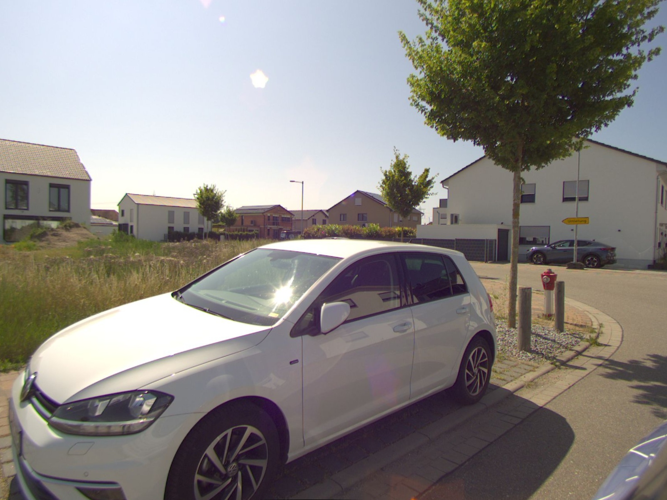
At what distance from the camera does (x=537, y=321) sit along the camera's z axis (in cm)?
810

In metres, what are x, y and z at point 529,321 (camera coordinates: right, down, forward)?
(3.65, 1.28, 7.98)

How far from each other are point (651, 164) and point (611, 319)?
2177 cm

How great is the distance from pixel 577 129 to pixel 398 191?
14604mm

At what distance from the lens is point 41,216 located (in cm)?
3447

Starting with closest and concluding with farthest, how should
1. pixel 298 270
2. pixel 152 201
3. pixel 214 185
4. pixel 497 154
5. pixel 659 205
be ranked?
pixel 298 270, pixel 497 154, pixel 659 205, pixel 214 185, pixel 152 201

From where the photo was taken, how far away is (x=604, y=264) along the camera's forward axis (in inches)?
985

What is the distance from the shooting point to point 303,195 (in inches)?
1513

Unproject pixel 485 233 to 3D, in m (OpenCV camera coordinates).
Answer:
(10.25, -1.05, 28.61)

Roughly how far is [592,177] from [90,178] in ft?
131

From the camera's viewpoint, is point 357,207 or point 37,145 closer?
point 37,145

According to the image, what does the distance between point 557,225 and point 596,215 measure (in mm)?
2273

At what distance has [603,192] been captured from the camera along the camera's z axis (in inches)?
1056

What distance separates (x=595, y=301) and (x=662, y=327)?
3.71 m

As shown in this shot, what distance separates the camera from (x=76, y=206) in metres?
36.3

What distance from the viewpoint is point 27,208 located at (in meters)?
33.8

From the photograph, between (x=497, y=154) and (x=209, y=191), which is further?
(x=209, y=191)

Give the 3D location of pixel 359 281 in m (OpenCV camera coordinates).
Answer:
(0.30, 0.34, 4.73)

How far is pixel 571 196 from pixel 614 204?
2401 millimetres

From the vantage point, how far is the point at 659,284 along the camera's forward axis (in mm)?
15648

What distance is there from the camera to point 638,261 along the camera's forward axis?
84.6 feet

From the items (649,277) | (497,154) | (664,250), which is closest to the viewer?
(497,154)

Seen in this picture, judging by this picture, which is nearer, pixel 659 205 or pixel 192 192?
pixel 659 205
